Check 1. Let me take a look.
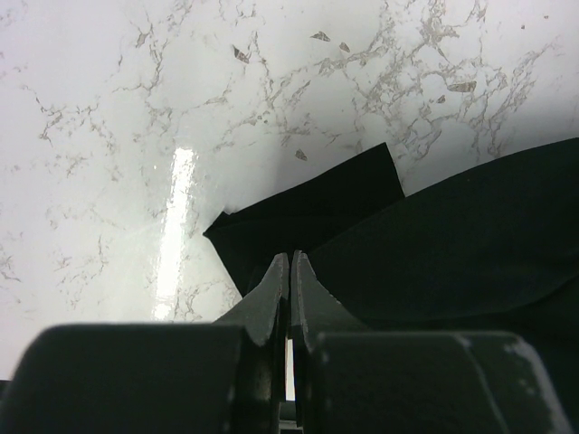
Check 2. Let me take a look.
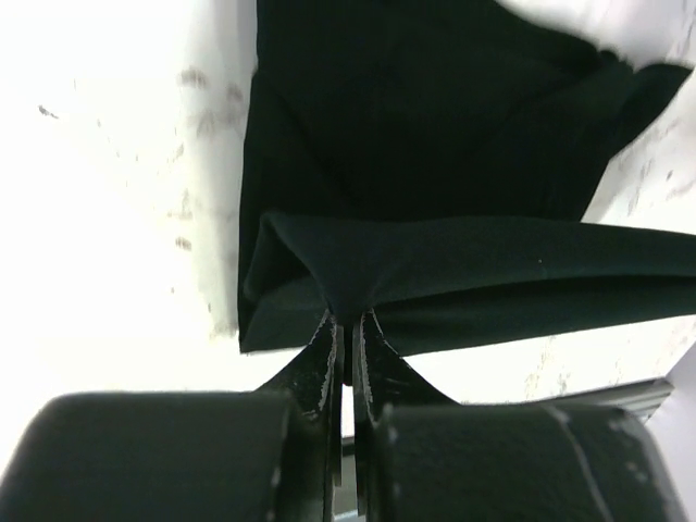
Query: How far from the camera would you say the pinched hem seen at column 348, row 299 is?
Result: Roughly 143 mm from the viewpoint.
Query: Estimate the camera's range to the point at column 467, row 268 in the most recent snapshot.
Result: Looks like 201 mm.
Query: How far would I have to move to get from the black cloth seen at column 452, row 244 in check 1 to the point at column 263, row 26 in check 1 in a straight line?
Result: My estimate is 233 mm.
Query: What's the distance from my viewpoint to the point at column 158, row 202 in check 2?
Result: Somewhere near 228 mm.
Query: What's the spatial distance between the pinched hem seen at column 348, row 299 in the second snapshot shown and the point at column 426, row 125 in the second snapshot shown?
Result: Around 152 mm, point to point.
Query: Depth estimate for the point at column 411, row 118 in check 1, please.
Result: The depth is 292 mm.
